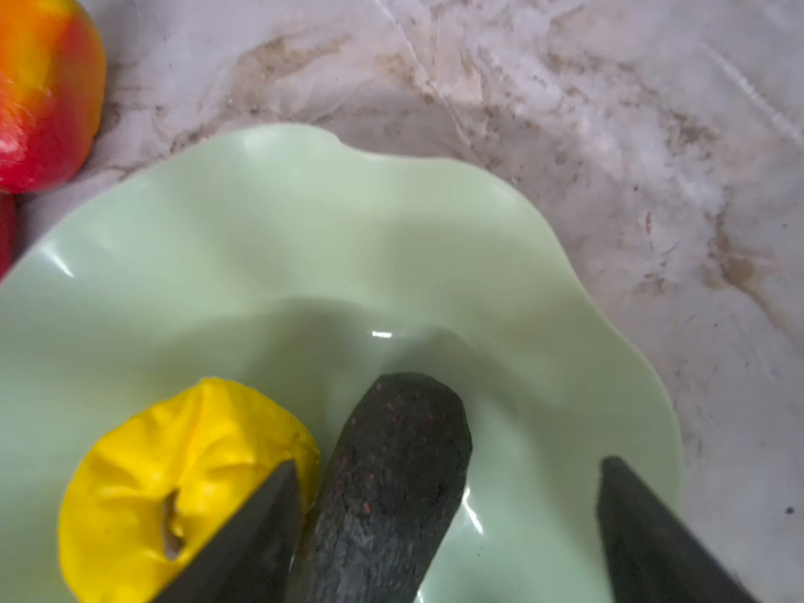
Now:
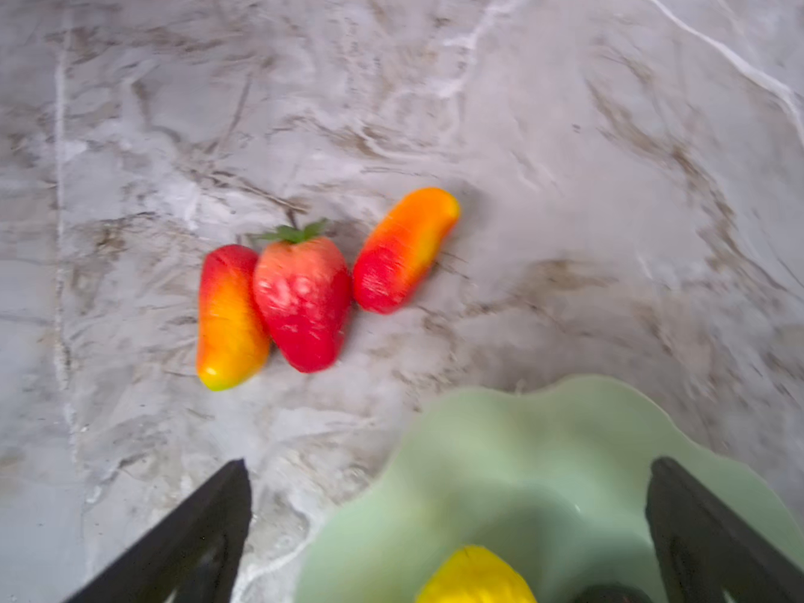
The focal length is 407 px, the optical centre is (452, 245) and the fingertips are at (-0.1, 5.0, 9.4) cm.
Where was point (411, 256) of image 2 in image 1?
[10, 88]
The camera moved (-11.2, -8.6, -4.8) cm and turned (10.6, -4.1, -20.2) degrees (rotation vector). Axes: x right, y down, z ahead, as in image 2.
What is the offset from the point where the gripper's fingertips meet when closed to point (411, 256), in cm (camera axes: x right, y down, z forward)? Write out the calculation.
In image 1: (10, 88)
Lens distortion: small
Corrected for the turn = (10, 88) rotated by (-10.6, 4.1, 20.2) degrees = (155, 59)
Disparity in x = 155 − 411 = -256 px
Pixels from centre = 155 − 452 = -297 px
Depth = (focal length × move right − pixels from centre × move ahead) ÷ disparity = (407 × (-11.2) − (-297) × (-4.8)) ÷ (-256) = (-4558.4 − 1425.6) ÷ (-256) = -5984 ÷ (-256) = 23.4 cm
Right of the camera = (x − centre x) × depth ÷ focal length = (411 − 452) × 23.4 ÷ 407 = -2.4 cm
Down from the camera = (y − centre y) × depth ÷ focal length = (256 − 245) × 23.4 ÷ 407 = 0.6 cm
From the fingertips = (right, down, depth) − fingertips = (-2.4, 0.6, 23.4) − (-0.1, 5.0, 9.4) = (-2.3, -4.4, 14.0) cm
Would the fingertips close on that exact spot? no
